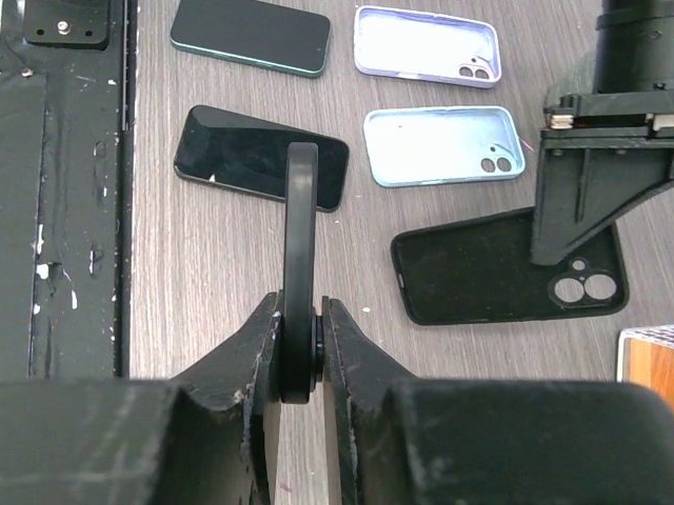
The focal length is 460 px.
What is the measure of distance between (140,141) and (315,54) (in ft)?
0.603

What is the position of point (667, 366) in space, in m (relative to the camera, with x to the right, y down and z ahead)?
(0.291, 0.101, 0.414)

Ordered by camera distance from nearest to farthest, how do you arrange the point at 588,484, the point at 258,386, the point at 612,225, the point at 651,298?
1. the point at 588,484
2. the point at 258,386
3. the point at 612,225
4. the point at 651,298

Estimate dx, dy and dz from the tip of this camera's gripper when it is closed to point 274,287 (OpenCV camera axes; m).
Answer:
(-0.041, 0.012, 0.227)

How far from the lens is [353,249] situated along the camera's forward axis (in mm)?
399

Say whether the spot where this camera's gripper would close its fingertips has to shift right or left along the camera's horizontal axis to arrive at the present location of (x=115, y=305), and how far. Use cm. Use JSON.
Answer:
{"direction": "left", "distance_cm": 16.2}

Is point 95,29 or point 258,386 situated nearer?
point 258,386

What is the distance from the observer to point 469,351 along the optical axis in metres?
0.395

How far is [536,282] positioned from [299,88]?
27.2cm

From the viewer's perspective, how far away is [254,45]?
1.397 ft

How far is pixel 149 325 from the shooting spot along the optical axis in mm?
348

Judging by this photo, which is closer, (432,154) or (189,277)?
(189,277)

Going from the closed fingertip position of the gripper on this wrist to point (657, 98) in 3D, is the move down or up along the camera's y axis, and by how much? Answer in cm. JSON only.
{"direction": "up", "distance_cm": 9.0}

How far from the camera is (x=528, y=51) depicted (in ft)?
1.637

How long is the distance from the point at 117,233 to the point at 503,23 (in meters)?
0.452

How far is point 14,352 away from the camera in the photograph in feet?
1.049

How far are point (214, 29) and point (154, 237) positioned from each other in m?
0.208

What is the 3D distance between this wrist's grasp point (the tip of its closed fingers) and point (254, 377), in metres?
0.069

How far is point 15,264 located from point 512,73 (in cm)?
49.8

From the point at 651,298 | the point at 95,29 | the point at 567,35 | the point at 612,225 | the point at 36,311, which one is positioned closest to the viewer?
the point at 612,225

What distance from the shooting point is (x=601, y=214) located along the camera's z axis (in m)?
0.268

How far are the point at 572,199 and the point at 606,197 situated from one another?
0.017 meters

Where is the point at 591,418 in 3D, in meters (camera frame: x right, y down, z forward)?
(0.018, 0.012, 0.034)

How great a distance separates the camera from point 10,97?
0.368 metres

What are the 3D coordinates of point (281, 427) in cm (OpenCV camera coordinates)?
(-4.3, 13.6, 34.9)

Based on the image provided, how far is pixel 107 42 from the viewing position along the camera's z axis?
1.312ft
